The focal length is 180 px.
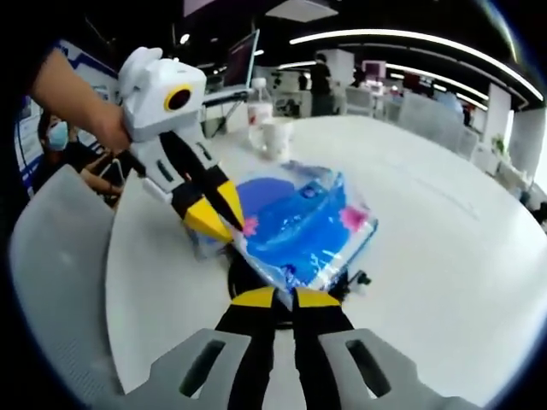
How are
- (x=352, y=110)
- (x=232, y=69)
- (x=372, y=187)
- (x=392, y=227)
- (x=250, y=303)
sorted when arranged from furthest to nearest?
(x=352, y=110), (x=232, y=69), (x=372, y=187), (x=392, y=227), (x=250, y=303)

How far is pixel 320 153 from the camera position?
402mm

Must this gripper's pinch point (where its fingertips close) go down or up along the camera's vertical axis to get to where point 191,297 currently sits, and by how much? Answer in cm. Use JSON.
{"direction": "down", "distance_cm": 3.1}

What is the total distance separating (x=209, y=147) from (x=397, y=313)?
0.25m

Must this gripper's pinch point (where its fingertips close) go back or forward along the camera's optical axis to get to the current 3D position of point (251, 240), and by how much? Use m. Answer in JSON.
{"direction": "forward", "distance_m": 0.031}

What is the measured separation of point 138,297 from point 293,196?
0.22 metres

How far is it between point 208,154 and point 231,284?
5.16 inches

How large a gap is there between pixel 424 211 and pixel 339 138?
34.9 cm

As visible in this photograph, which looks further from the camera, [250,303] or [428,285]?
[428,285]

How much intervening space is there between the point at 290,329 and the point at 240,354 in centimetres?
9.6

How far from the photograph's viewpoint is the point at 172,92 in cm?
10.0

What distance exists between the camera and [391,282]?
0.487 feet

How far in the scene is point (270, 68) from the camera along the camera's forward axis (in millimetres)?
4224

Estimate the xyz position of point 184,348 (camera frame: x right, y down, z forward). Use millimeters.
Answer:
(-35, 52, 44)

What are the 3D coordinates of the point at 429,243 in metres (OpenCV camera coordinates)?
(0.198, 0.048, 0.179)

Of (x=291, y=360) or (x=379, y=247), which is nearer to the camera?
(x=291, y=360)

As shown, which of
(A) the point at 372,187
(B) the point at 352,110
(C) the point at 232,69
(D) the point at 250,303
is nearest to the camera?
(D) the point at 250,303

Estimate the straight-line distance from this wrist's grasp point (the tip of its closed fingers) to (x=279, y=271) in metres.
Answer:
0.02

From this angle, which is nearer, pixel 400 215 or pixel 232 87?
pixel 400 215

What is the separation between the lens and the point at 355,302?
0.14 meters

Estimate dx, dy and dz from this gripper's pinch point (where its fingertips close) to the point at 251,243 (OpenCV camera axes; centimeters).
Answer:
(-3.7, -2.4, 2.8)

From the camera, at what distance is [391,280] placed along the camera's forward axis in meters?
0.15

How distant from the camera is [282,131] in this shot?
1.083ft

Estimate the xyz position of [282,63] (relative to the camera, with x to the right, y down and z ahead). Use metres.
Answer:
(0.035, -4.377, 4.204)

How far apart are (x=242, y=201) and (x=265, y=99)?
0.27 meters

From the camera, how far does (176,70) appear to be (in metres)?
0.09

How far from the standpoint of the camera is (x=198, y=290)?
5.93 inches
